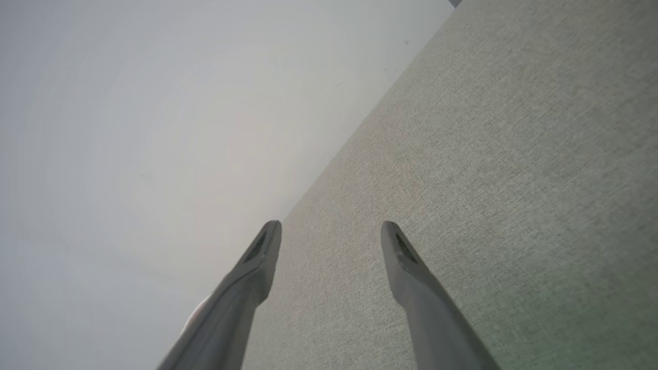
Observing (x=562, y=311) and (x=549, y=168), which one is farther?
(x=549, y=168)

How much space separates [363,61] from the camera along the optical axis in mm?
538

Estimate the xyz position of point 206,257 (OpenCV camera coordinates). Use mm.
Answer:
(-458, 280, 956)

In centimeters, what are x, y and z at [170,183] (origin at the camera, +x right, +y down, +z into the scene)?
(-44.5, 0.0, 71.8)

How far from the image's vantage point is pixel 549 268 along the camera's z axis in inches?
4.47

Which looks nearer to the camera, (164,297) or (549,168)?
(549,168)

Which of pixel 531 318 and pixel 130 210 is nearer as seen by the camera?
pixel 531 318

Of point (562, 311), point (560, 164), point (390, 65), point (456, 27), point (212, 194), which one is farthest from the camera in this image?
point (212, 194)

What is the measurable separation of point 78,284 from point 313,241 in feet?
3.722

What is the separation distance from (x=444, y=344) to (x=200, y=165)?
73.0 centimetres

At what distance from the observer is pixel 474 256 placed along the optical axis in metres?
0.144

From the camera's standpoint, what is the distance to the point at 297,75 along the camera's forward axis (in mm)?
550

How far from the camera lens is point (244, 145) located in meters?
0.653

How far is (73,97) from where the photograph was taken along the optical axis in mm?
550

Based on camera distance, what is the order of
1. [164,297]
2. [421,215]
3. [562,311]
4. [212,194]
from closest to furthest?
[562,311] → [421,215] → [212,194] → [164,297]

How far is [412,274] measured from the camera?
0.079 m

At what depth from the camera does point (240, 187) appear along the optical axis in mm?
742

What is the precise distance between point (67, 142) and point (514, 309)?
91.8cm

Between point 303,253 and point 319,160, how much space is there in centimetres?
40.0

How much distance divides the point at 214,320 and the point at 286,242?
34.8 centimetres

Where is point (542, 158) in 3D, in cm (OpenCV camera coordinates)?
(11.8, -1.4, 13.6)

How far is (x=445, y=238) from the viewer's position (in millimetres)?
164

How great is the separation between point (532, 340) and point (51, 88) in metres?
0.849
